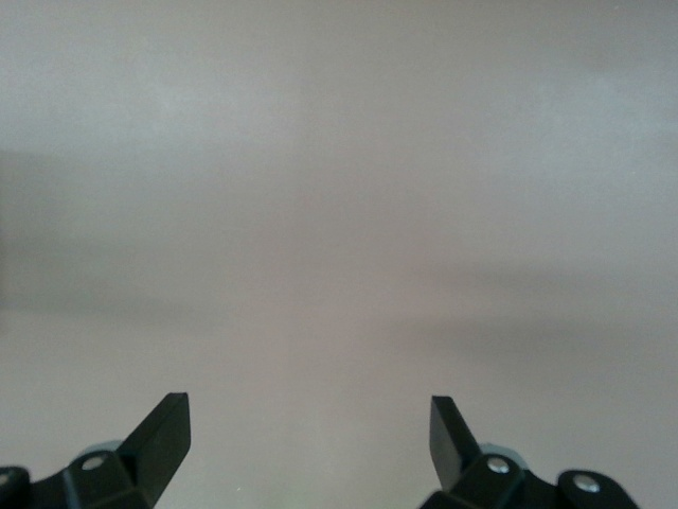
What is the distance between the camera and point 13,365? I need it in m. About 0.581 m
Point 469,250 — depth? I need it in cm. About 53.1 cm
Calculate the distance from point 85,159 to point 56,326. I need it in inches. About 9.3 in
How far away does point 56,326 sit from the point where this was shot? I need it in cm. About 56.7 cm
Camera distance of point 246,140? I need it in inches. About 20.2 in
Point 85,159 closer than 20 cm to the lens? Nope
